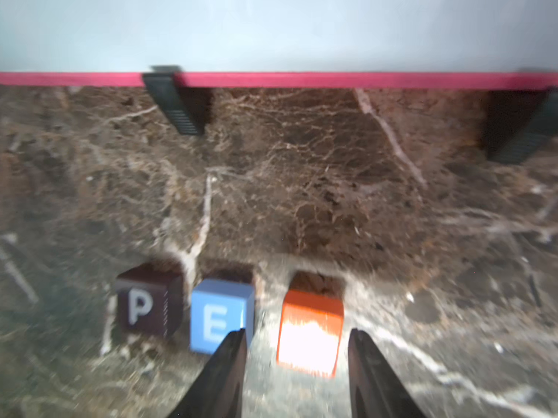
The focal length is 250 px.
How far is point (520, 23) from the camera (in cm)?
7.7
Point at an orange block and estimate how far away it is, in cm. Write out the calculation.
Location: (312, 313)
Endpoints: (280, 328), (340, 338)
Size in pixels = √((340 − 280)² + (338 − 328)²) = 61 px
Physical size ≈ 2.8 cm
Depth = focal length × physical size ÷ size in pixels = 250 × 2.8 ÷ 61 = 11.5 cm
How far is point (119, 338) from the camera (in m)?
0.156
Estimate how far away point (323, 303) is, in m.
0.124
